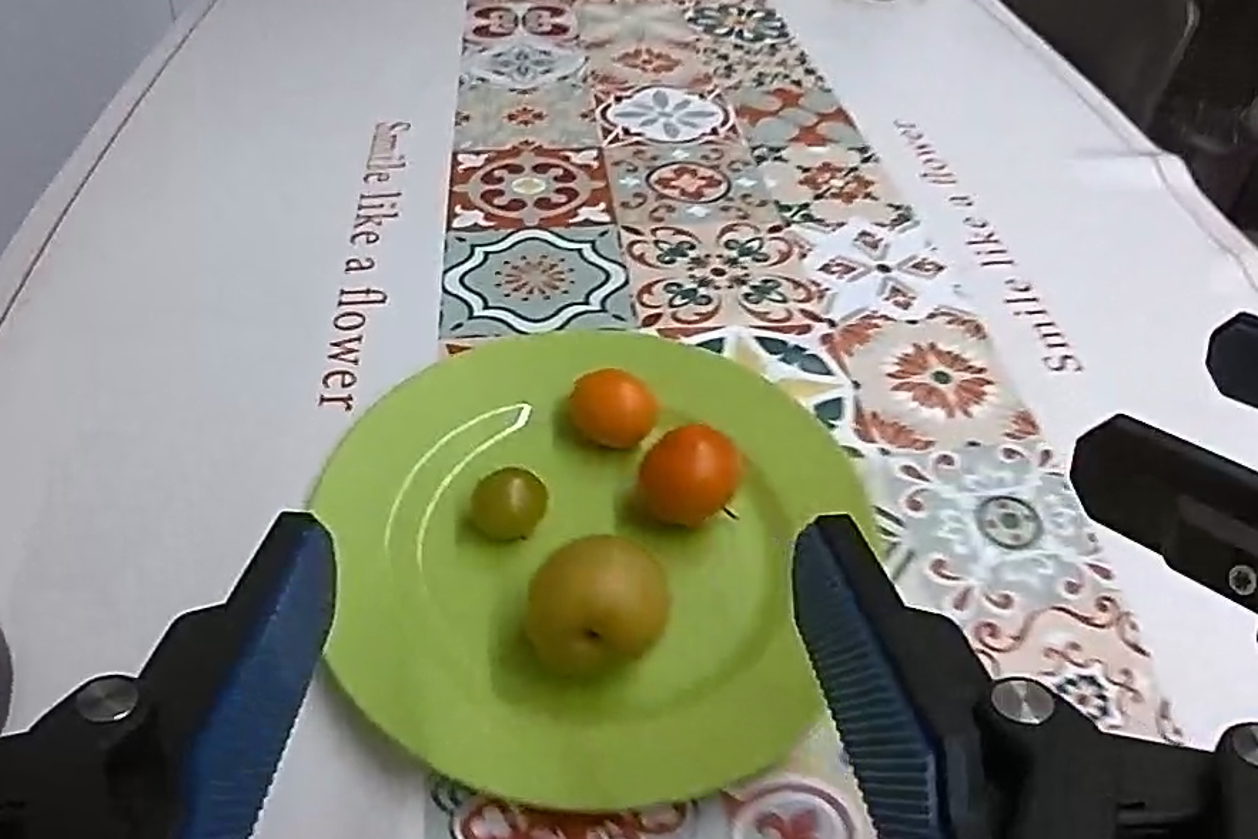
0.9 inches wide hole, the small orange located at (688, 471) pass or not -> no
